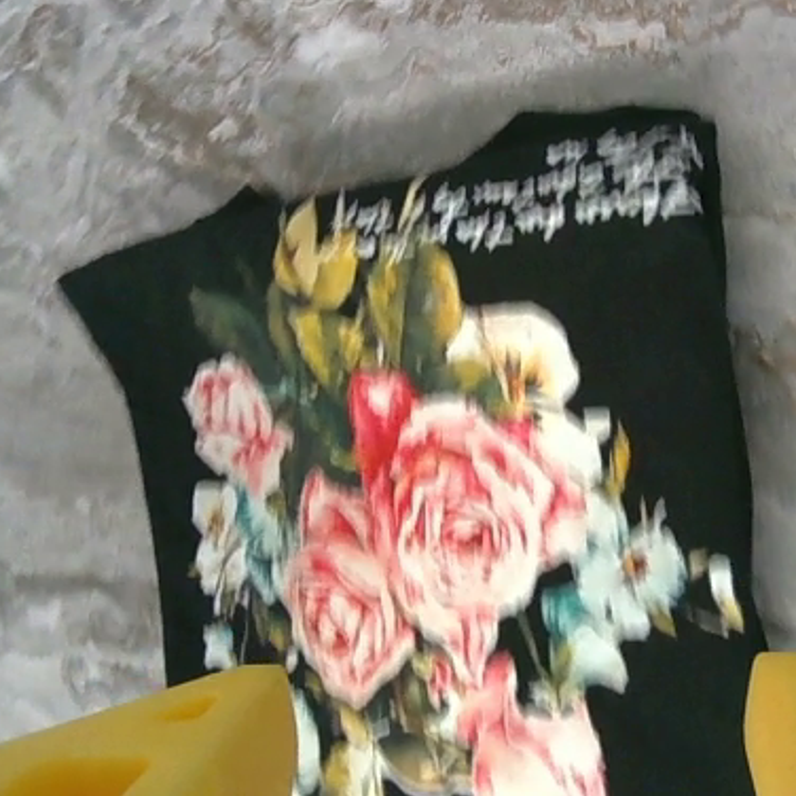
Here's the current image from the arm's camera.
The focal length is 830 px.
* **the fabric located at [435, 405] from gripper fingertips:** 0.163m
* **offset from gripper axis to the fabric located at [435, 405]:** left: 0.023m, then down: 0.041m
